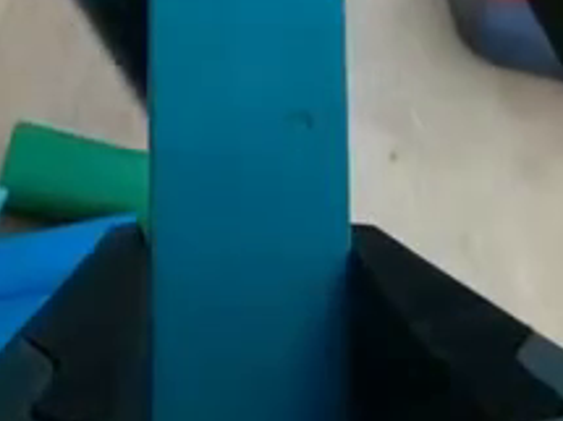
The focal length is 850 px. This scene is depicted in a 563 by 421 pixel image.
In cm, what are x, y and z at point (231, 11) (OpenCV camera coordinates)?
(-0.6, -2.4, 10.1)

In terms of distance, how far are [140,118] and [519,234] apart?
16.2 centimetres

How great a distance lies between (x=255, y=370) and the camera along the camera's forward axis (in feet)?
0.32

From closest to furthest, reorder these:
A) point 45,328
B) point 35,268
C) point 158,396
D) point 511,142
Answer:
point 45,328 → point 158,396 → point 35,268 → point 511,142

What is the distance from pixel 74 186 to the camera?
27.9 centimetres

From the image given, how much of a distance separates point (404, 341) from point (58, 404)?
0.03m

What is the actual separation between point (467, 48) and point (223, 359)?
37.0 cm

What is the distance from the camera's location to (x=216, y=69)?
0.10 metres

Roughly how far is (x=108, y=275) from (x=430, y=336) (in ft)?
0.11

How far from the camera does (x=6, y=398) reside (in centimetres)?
6.3

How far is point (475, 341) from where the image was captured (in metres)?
0.08

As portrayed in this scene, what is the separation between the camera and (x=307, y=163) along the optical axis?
101 mm

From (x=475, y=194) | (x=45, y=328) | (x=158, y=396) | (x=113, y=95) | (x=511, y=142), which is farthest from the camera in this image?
(x=511, y=142)

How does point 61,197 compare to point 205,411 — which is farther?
point 61,197

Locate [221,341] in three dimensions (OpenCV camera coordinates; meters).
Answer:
(-0.007, 0.015, 0.098)

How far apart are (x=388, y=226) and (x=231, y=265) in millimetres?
250

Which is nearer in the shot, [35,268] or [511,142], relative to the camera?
[35,268]

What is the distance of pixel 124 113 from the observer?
33.8cm

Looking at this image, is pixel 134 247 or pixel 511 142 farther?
pixel 511 142

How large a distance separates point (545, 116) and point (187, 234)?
1.164ft

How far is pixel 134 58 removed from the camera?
0.387 ft

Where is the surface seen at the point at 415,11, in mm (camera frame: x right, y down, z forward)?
(68, -104, 447)

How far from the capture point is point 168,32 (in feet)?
0.33
